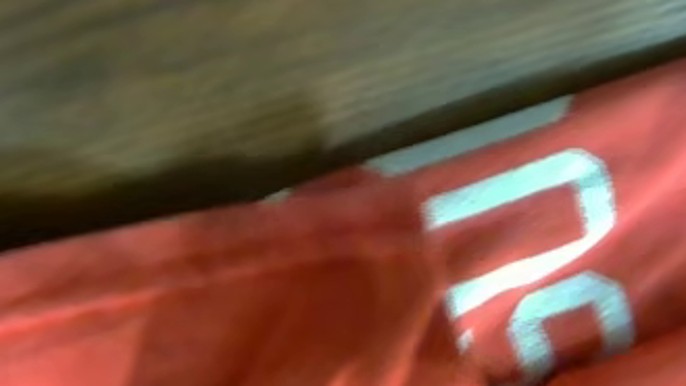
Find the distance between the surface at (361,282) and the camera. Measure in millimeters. About 147 millimeters.
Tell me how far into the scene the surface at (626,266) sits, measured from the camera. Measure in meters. About 0.16 meters.
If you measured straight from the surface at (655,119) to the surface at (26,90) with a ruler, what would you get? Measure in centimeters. About 13 centimeters.
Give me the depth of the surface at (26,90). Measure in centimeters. About 13 centimeters.
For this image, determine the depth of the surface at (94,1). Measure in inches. About 5 inches.
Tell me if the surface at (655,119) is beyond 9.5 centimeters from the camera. Yes.
